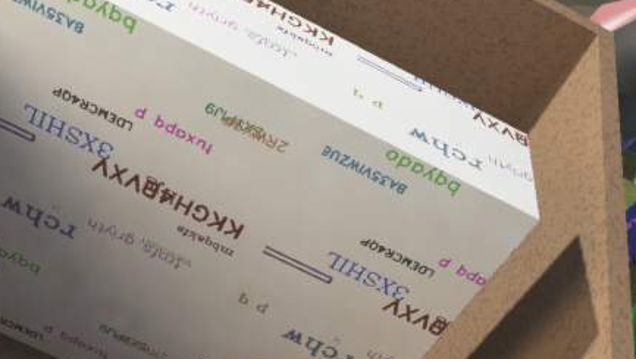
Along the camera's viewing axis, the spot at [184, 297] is 0.341 m out.
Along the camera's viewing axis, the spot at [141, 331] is 0.356 m out.
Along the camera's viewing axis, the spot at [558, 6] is 0.442 m out.
